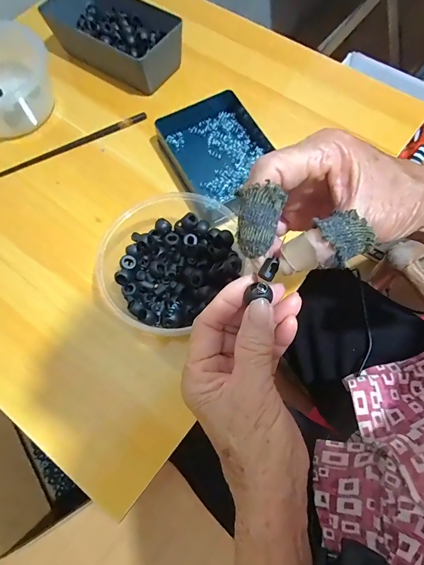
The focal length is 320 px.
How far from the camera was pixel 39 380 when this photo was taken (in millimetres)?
323

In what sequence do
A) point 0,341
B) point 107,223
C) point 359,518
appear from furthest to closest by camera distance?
point 107,223 > point 0,341 > point 359,518

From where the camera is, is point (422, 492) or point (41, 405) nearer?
point (422, 492)

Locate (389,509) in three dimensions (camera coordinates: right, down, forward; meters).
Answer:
(0.149, 0.190, 0.247)

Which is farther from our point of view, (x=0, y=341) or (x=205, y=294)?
(x=0, y=341)

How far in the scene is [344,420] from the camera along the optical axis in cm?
41.4

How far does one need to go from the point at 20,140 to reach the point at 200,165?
0.239 m

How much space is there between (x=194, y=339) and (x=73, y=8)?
557 mm

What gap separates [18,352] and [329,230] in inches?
12.72

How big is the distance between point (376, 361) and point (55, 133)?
50.3 centimetres

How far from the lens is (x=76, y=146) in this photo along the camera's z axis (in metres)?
0.444

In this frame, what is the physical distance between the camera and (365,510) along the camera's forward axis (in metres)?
0.266

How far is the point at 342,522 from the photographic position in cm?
27.5

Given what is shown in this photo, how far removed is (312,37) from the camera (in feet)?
5.052

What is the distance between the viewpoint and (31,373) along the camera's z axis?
0.326m

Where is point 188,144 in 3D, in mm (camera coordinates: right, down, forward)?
(-28, -169, 427)

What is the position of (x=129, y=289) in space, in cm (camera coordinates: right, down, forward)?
(-8.1, 1.0, 32.8)

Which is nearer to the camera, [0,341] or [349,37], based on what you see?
[0,341]

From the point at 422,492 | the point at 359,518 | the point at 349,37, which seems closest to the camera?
the point at 422,492

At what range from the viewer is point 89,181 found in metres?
0.422

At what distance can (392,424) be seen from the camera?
12.06 inches

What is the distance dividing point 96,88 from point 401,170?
1.494ft

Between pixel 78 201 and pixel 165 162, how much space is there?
0.384 feet
